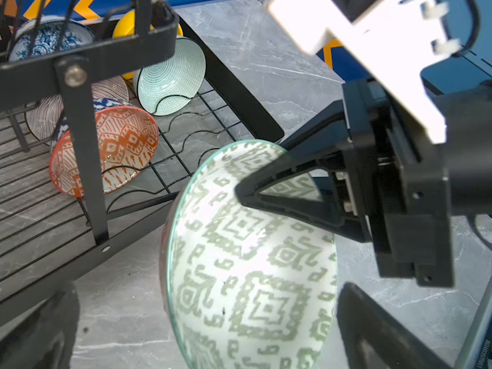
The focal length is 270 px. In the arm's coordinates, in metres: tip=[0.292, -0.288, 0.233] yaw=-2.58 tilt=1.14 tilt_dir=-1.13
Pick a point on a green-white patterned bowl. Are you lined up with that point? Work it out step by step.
Green-white patterned bowl: pixel (250, 275)
Going straight down, the gripper lands at: (184, 318)
Error right in the image ≈ 0.048 m
Error up in the image ≈ 0.028 m
Image right, in the arm's axes = (cos(yaw), sin(yaw)) = (cos(-2.58), sin(-2.58)) = (-0.846, -0.533)
Image up, in the arm's axes = (-sin(yaw), cos(yaw)) = (0.533, -0.846)
Move = error right * image right + error up * image up = 0.048 * (-0.846, -0.533) + 0.028 * (0.533, -0.846) = (-0.026, -0.049) m
New position = tip + move = (0.292, -0.288) + (-0.026, -0.049) = (0.266, -0.337) m
Length of the move = sqrt((-0.026)^2 + (-0.049)^2) = 0.055 m
Lined up (within 0.02 m)? 0.055 >= 0.02, so no
